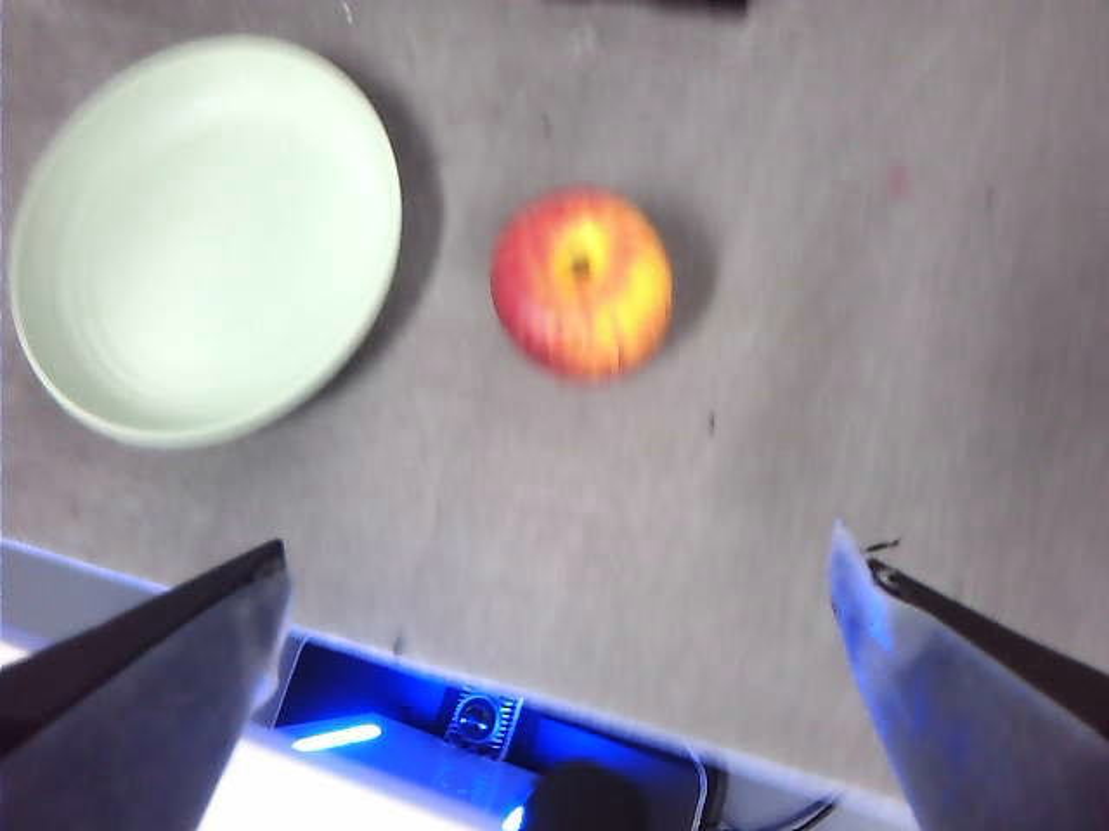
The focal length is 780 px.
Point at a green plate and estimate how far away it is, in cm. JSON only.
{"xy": [210, 234], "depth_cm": 39.0}
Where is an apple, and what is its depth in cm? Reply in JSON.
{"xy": [584, 283], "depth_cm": 28.8}
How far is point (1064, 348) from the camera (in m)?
0.311
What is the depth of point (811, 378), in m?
0.326
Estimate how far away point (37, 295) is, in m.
0.380
